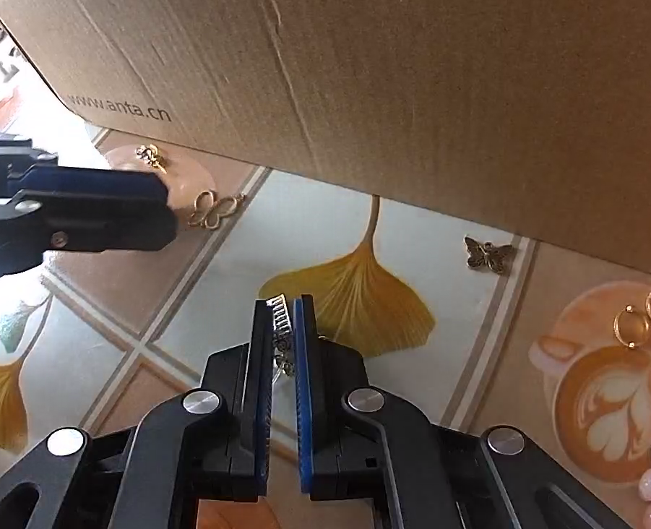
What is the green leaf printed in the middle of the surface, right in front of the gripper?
It's golden yellow, not green, and looks like a ginkgo leaf.
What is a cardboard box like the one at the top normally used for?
Packing, storing or shipping goods.
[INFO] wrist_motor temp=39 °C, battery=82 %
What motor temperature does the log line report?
39 °C
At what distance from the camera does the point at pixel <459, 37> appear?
Roughly 7.9 cm from the viewpoint.
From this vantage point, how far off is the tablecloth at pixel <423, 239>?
It's roughly 14.1 cm from the lens.
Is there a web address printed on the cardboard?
Yes, there is.
